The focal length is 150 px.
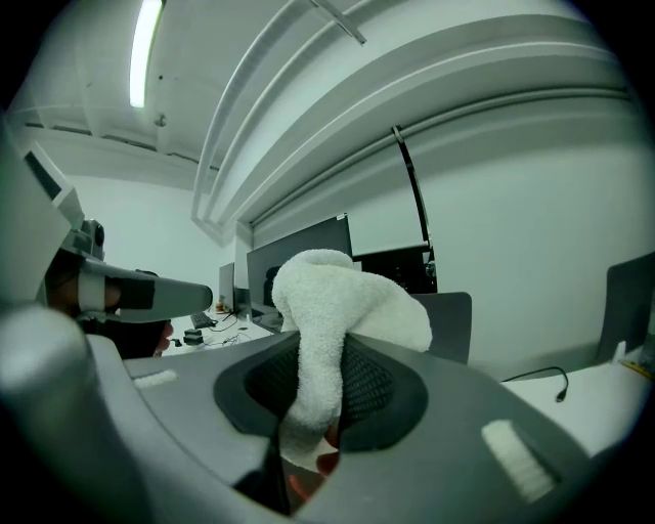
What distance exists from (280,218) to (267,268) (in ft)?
2.255

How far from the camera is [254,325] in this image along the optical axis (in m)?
0.747

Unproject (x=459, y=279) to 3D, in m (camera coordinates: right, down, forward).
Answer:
(0.411, 0.066, 0.398)

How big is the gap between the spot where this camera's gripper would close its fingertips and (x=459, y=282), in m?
0.509

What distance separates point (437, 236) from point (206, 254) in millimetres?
2085

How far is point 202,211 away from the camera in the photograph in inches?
55.86

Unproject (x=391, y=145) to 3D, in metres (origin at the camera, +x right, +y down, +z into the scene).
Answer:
(0.274, -0.494, 0.555)

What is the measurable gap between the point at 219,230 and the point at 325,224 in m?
1.905

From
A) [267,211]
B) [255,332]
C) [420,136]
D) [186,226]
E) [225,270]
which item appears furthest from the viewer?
[186,226]

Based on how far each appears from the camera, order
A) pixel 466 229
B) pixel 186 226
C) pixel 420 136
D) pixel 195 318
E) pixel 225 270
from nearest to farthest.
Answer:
pixel 466 229, pixel 420 136, pixel 195 318, pixel 225 270, pixel 186 226

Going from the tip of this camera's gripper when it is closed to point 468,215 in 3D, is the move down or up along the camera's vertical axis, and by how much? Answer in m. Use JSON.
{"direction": "up", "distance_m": 0.192}

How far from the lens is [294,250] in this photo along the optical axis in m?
0.403

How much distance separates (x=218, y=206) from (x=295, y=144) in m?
1.125

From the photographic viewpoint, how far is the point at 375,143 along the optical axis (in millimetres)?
571

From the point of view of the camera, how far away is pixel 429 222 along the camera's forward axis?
468 millimetres

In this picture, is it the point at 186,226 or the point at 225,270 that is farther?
the point at 186,226

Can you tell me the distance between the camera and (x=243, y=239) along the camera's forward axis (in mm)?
1322

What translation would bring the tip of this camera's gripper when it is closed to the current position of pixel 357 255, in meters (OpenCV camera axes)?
(0.133, -0.069, 0.553)

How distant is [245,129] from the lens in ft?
1.956

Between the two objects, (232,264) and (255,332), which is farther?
(232,264)

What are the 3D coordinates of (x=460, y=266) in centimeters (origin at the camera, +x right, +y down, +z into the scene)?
(41.3, 2.4, 39.8)

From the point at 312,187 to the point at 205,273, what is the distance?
1562mm

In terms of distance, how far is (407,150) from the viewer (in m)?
0.509

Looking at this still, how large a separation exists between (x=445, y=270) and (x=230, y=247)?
163.5 cm

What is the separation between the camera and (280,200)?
104.5 cm

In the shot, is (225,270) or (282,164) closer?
(282,164)

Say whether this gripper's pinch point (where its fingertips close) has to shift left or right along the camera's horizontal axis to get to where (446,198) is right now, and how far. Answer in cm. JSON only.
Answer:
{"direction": "right", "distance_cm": 40.7}
